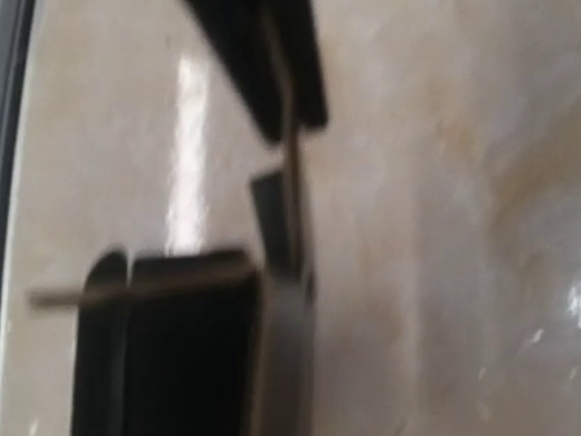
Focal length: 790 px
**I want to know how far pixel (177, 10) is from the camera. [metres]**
0.332

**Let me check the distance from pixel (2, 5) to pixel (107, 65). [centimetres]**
7.3

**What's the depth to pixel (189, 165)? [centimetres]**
30.9

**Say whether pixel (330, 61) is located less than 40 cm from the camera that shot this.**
yes

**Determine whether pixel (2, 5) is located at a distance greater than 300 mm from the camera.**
yes

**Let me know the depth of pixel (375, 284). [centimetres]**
27.9

